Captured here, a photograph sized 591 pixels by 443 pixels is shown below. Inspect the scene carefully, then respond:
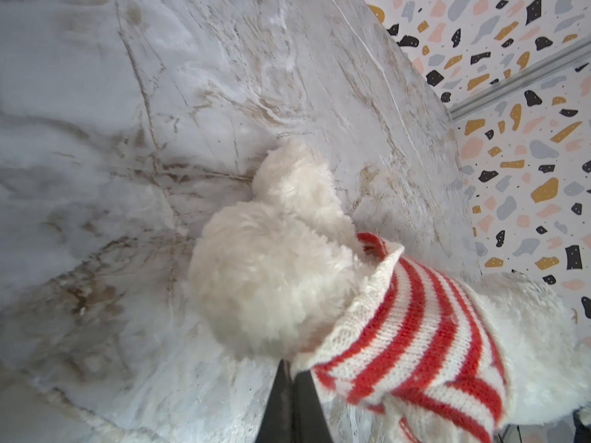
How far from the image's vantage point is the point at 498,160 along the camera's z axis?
704 millimetres

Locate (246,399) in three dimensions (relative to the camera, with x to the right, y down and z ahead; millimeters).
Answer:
(-33, 112, 161)

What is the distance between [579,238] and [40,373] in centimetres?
90.4

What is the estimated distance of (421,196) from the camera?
1.481ft

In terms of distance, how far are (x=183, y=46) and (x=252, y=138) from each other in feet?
0.247

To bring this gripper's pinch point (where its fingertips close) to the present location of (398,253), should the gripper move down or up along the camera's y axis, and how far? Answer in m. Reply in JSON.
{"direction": "up", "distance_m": 0.038}

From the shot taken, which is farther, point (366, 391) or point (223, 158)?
point (223, 158)

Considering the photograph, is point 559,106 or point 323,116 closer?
point 323,116

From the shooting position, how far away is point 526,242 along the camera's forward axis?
64.2 cm

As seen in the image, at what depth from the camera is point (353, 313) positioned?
10.4cm

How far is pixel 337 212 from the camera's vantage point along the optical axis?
171mm

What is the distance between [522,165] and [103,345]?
903 millimetres

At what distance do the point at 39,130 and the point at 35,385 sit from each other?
0.110 metres

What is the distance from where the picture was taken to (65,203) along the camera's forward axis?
122 mm

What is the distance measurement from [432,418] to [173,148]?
202 mm

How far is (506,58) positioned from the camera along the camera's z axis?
2.069 feet

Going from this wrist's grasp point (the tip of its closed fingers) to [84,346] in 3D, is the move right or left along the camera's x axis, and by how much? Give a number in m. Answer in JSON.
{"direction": "left", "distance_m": 0.099}

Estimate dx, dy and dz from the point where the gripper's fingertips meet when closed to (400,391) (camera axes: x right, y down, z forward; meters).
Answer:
(0.052, 0.020, 0.024)

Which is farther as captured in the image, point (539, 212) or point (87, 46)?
point (539, 212)

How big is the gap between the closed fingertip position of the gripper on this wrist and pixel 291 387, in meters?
0.018

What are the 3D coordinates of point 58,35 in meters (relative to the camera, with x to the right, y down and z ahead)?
(-0.127, -0.093, 0.137)

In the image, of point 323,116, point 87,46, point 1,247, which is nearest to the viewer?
point 1,247

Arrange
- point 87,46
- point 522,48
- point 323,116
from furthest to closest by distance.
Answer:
point 522,48 → point 323,116 → point 87,46

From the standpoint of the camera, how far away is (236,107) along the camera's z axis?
0.681ft

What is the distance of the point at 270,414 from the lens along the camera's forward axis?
65 millimetres

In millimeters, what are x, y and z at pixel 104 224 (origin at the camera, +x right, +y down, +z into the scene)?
(-102, 2, 131)

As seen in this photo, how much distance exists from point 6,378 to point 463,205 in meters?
0.772
